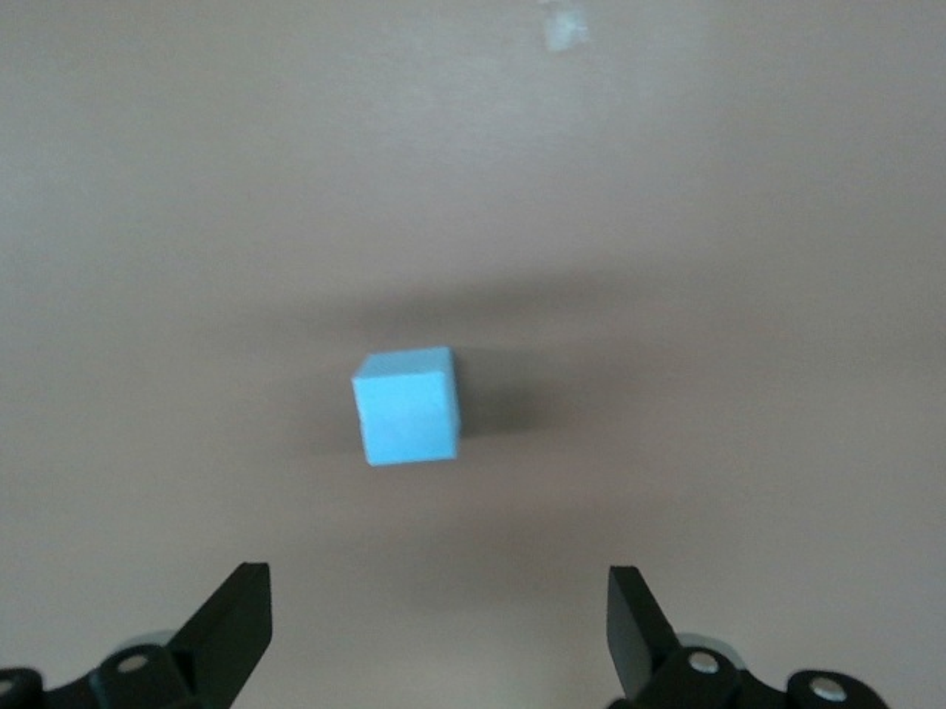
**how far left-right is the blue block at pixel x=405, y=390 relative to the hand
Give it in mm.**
Should be 34 mm left.

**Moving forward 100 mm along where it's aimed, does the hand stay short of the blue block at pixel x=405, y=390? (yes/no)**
Yes

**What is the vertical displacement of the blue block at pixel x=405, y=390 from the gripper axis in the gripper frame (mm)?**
Move 27 mm up.

